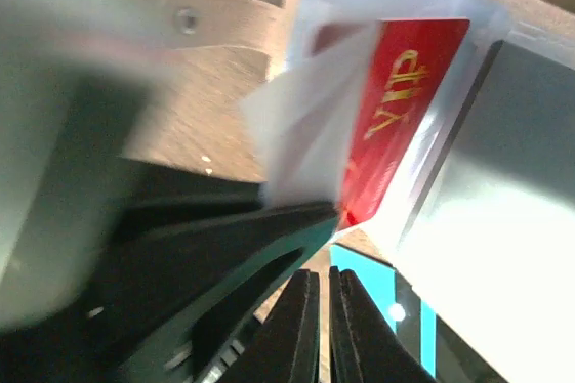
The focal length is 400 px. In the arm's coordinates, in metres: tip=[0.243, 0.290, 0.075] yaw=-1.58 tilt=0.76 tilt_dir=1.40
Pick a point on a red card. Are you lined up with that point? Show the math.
Red card: pixel (415, 50)
Spot straight below the gripper: (449, 204)
Offset right in the image ≈ 0.002 m
Offset up in the image ≈ 0.054 m
Image right, in the arm's axes = (cos(yaw), sin(yaw)) = (cos(-1.58), sin(-1.58)) = (-0.009, -1.000)
Image up, in the arm's axes = (-sin(yaw), cos(yaw)) = (1.000, -0.009)
Move = offset right × image right + offset up × image up = 0.002 × (-0.009, -1.000) + 0.054 × (1.000, -0.009) = (0.054, -0.002) m
New position = tip + move = (0.243, 0.290) + (0.054, -0.002) = (0.297, 0.288) m
Distance to move = √(0.054² + (-0.002)²) = 0.054 m
Lined up (within 0.02 m)? 0.054 ≥ 0.02, so no
